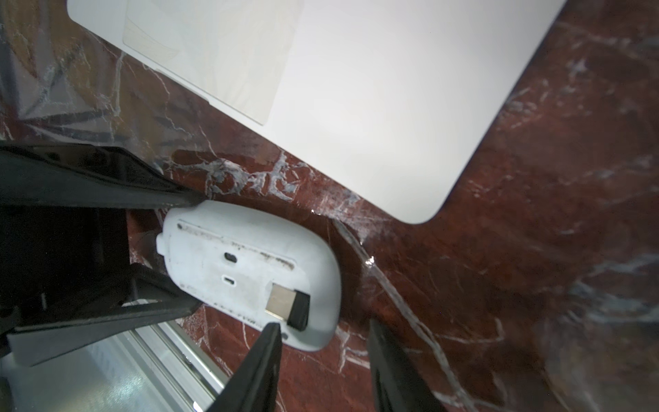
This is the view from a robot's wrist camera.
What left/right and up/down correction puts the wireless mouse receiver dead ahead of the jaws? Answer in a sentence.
Translate 0.017 m to the left and 0.007 m up.
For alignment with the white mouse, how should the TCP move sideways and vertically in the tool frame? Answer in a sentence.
Go 0.035 m to the left and 0.015 m up.
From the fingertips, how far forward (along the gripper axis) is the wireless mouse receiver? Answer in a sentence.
I'd say 0.009 m.
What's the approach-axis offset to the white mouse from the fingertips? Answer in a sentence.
It's 0.021 m.
